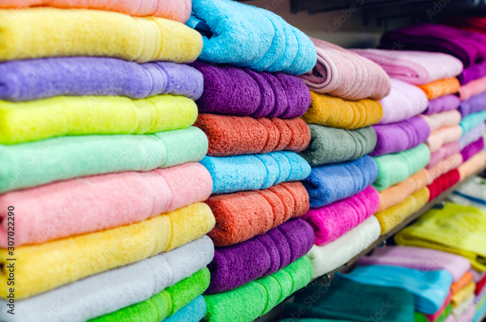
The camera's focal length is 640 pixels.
How much does the pink towel at 414,64 measure along its longest side? Answer in a sentence.
Based on the photo, the length of the pink towel at 414,64 is estimated at 36 cm.
Distance of the turquoise towel at 255,171 relative to the mustard yellow towel at 342,112? Answer in a sentence.
As the crow flies, the mustard yellow towel at 342,112 to the turquoise towel at 255,171 is 37 cm.
Please estimate how far the green towel at 338,144 lies from the blue towel at 408,280. Reply in plain English.
Straight-line distance, the green towel at 338,144 to the blue towel at 408,280: 68 cm.
